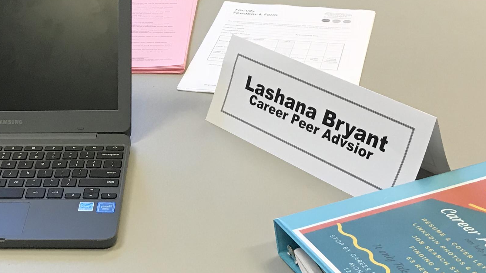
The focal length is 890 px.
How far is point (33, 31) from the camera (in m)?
1.01
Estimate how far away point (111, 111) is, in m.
0.99
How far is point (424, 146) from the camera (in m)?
0.84
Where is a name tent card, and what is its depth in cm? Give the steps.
Location: (323, 121)
Opposite edges: (220, 80), (447, 170)
Apparent size = √((447 − 220)² + (170 − 80)²) = 244 px
True size ≈ 25.4 cm
Distance = focal length × true size ÷ apparent size = 890 × 25.4 ÷ 244 = 92.6 cm
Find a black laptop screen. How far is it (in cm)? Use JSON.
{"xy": [10, 48], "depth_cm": 100.5}
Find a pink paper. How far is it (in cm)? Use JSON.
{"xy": [161, 27], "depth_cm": 128.4}
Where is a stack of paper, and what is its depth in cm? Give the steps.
Location: (286, 38)
Opposite edges: (196, 50), (371, 34)
Apparent size = √((371 − 196)² + (50 − 34)²) = 176 px
True size ≈ 24.6 cm
Distance = focal length × true size ÷ apparent size = 890 × 24.6 ÷ 176 = 124.4 cm
